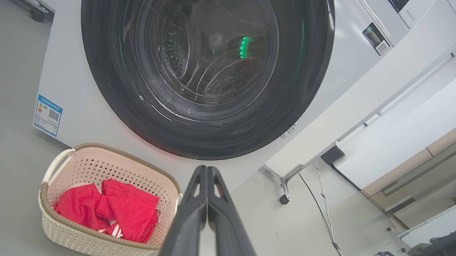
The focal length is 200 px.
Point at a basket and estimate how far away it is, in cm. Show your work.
Position in the image: (95, 163)
Endpoints: (87, 253), (125, 153)
Apparent size = sqrt((125 - 87)**2 + (253 - 153)**2) = 107 px
Physical size ~ 22.7 cm
Depth = focal length * physical size / apparent size = 200 * 22.7 / 107 = 42.4 cm
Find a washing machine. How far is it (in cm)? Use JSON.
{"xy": [189, 82], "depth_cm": 45.7}
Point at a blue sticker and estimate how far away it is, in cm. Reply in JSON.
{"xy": [48, 114], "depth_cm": 49.1}
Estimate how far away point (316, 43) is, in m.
0.35
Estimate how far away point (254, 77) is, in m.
0.42
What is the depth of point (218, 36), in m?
0.41
